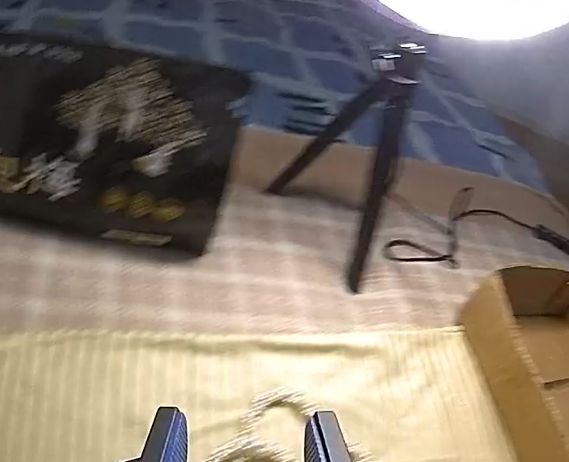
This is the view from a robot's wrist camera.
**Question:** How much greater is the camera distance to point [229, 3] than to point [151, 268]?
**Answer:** About 54.5 cm

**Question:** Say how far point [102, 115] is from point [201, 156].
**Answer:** About 7.3 cm

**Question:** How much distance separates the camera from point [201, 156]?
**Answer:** About 33.9 cm

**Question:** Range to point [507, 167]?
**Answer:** About 76.0 cm

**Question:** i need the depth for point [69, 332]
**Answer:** About 30.0 cm

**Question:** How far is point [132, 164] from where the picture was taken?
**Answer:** About 33.6 cm

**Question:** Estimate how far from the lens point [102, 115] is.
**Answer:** About 31.9 cm

